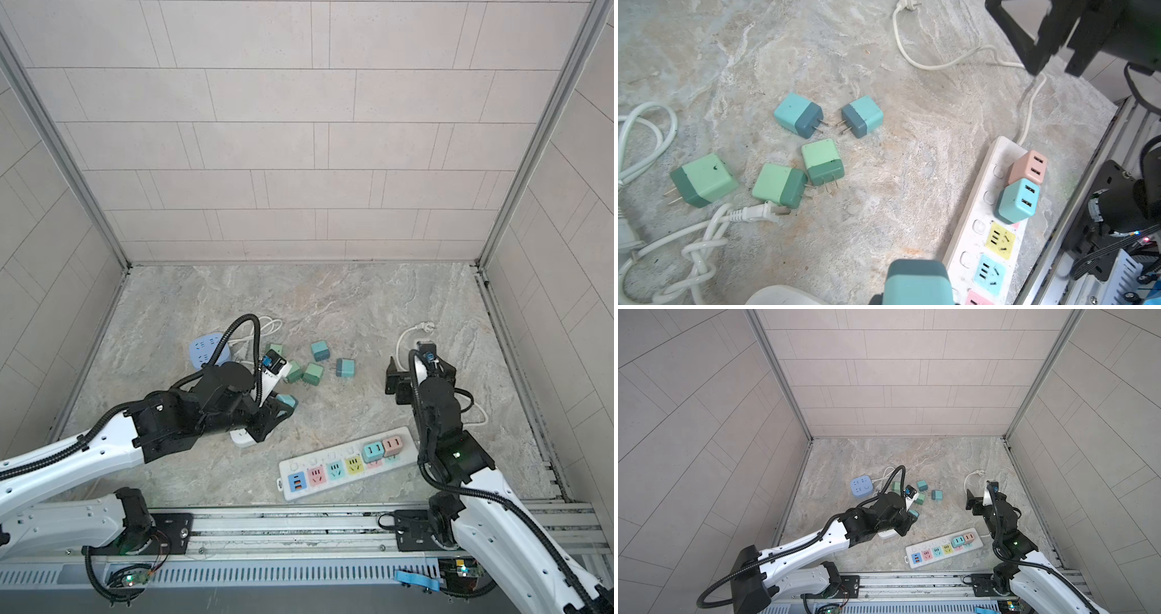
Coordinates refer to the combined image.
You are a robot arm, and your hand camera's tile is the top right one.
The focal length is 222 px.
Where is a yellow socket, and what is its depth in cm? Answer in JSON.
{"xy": [999, 239], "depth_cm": 28.0}
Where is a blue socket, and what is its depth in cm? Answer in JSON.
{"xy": [988, 275], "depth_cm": 26.2}
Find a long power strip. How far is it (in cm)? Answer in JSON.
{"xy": [973, 240], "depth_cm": 27.2}
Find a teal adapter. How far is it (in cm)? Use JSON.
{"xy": [1018, 201], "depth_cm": 25.1}
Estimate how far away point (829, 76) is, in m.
0.350
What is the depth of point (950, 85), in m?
0.395
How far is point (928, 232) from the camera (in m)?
0.296
